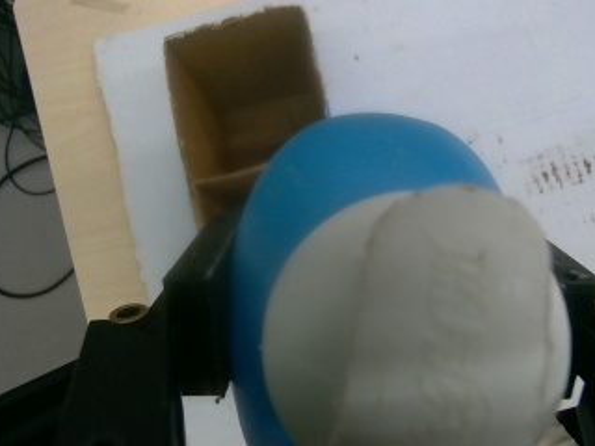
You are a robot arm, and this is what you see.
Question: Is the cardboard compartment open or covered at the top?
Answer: Open at the top

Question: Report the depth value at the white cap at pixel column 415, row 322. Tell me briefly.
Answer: Depth: 5.4 centimeters.

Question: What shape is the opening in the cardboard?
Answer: Roughly rectangular

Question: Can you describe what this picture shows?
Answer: A black gripper holds a blue object with a white top above a white surface with an open brown cardboard compartment, on a light wooden table.

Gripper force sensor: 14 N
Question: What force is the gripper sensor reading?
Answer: 14 N

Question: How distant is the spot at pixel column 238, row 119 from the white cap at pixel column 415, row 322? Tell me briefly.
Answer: About 40.3 centimeters, straight-line.

